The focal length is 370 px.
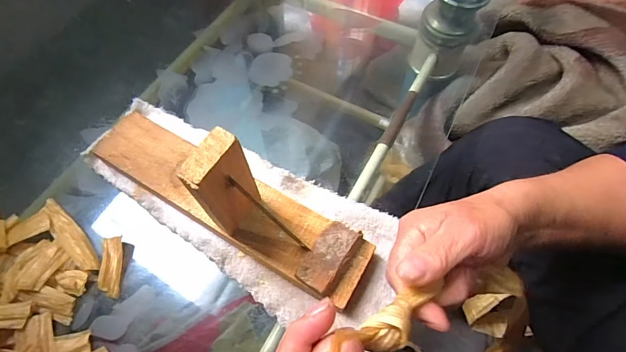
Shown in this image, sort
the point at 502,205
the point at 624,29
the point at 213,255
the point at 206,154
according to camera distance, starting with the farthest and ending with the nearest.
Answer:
the point at 624,29 > the point at 213,255 > the point at 502,205 > the point at 206,154

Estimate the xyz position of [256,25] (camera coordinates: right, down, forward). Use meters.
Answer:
(-0.073, -0.193, 0.467)

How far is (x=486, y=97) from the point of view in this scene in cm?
58.4

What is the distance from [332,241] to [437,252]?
83 millimetres

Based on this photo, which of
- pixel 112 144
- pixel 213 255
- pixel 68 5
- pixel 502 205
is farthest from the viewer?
pixel 68 5

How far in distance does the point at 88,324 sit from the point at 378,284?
0.242 m

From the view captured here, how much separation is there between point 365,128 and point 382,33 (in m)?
0.350

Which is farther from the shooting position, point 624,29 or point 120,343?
point 624,29

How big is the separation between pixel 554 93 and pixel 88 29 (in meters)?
0.681

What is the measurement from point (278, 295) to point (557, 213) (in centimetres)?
22.6

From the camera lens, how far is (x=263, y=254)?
30.5 cm

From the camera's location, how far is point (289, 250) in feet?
1.003

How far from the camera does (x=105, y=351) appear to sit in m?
0.281

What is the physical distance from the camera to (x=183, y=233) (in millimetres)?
330

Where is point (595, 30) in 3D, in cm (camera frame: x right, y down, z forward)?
(43.4, -22.5, 60.0)

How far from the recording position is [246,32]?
46.2cm

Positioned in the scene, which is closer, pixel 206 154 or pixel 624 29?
pixel 206 154

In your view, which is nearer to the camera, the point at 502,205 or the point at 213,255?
the point at 502,205

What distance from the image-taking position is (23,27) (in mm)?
424

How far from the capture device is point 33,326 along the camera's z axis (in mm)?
286

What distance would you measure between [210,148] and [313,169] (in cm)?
46.5

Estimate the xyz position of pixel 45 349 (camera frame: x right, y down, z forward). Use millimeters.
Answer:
(-207, 135, 278)

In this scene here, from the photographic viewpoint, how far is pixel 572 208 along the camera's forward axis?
0.302 m
